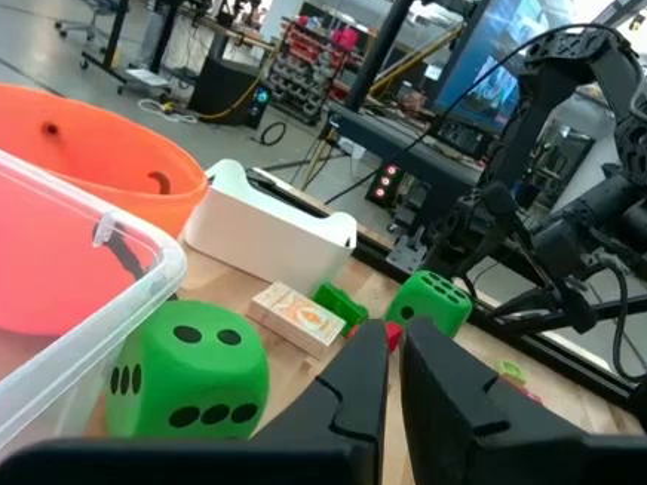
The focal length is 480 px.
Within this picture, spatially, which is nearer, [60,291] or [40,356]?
[40,356]

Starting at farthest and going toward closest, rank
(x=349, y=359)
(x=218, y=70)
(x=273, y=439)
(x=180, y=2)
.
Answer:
(x=218, y=70) → (x=180, y=2) → (x=349, y=359) → (x=273, y=439)

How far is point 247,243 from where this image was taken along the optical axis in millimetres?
558

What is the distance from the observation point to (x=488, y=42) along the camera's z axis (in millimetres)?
1121

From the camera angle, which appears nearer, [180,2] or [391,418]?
[391,418]

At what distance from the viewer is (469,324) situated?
734mm

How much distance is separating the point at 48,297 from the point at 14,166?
94 millimetres

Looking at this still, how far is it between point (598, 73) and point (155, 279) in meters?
0.577

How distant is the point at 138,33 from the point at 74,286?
17.451ft

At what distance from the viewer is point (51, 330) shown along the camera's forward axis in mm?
335

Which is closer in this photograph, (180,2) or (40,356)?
(40,356)

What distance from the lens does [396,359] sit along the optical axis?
0.505 m

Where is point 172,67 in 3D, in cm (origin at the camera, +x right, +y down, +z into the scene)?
(-153.2, -178.6, 501.0)

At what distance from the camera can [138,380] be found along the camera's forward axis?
27.4 cm

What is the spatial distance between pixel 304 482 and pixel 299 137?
215.82 inches

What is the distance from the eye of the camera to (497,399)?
0.215 feet

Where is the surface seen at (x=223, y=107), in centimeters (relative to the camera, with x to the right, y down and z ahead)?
(-98.5, -133.4, 483.4)

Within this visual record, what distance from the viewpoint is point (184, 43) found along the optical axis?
5.080 metres

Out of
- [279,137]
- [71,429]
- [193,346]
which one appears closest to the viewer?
[71,429]

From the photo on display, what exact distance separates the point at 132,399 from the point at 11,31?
207.13 inches

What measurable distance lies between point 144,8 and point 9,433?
549.7cm

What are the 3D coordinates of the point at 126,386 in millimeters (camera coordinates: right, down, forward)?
(-116, 85, 287)

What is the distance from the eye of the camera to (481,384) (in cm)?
7.1
